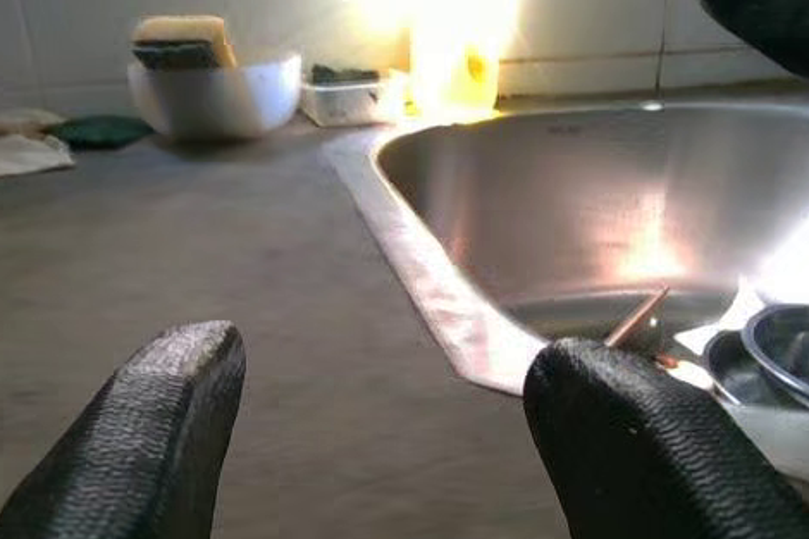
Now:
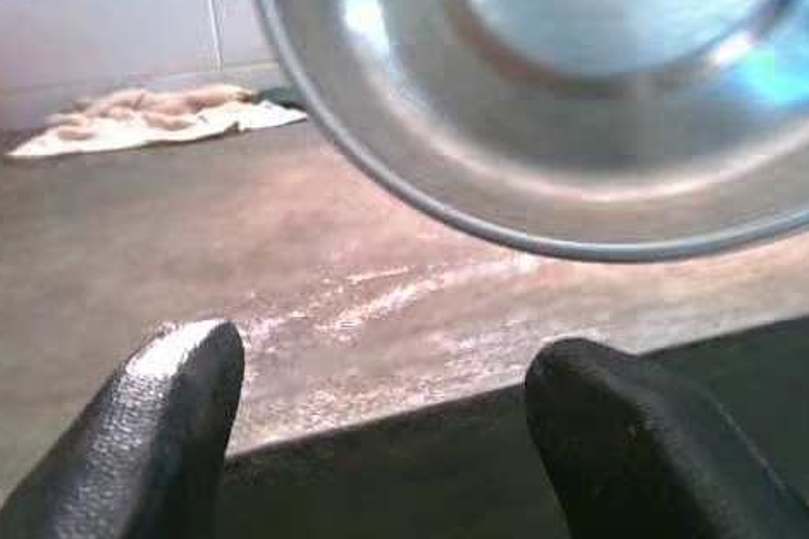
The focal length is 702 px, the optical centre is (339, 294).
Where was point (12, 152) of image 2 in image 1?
out of view
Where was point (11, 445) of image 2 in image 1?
out of view
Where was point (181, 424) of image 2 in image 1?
on the gripper
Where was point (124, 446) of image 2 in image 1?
on the gripper
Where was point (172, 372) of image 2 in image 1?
on the gripper
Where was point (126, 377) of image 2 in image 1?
on the gripper
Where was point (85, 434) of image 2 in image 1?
on the gripper
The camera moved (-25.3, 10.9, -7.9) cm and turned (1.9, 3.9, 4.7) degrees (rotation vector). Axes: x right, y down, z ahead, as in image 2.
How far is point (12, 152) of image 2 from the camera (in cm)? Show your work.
Match in image 1: out of view, so can't triangulate
Depth by eye ≈ 50.0 cm
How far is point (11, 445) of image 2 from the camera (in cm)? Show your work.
Match in image 1: out of view, so can't triangulate
Depth by eye ≈ 14.6 cm
